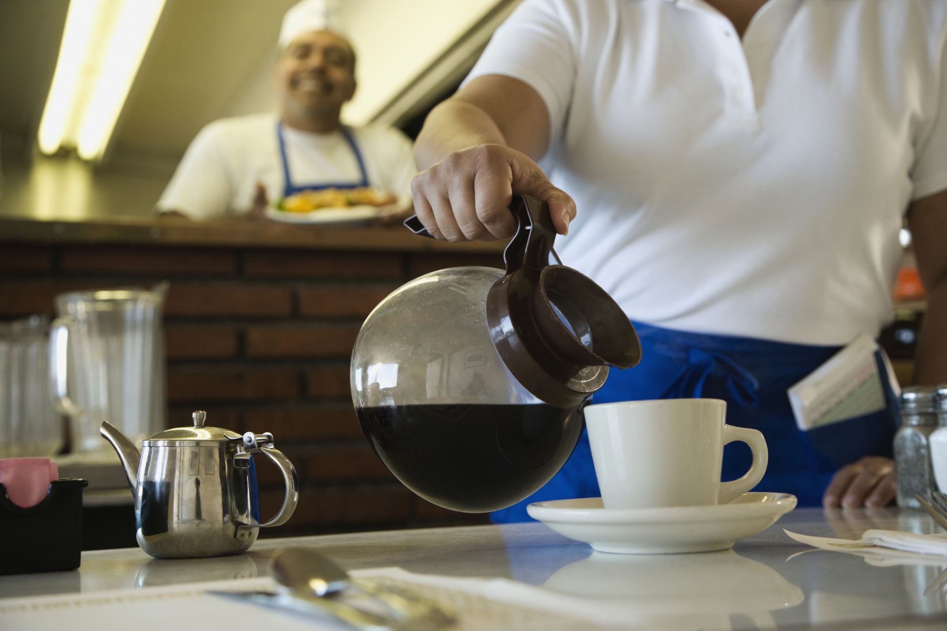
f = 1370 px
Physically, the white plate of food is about 23.9 cm in length.
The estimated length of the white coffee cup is 10.6 cm.
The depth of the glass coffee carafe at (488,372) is 82.6 cm.
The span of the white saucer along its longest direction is 15.1 cm.
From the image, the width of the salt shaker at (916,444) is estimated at 4.2 cm.
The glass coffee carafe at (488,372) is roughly 16.4 cm across.
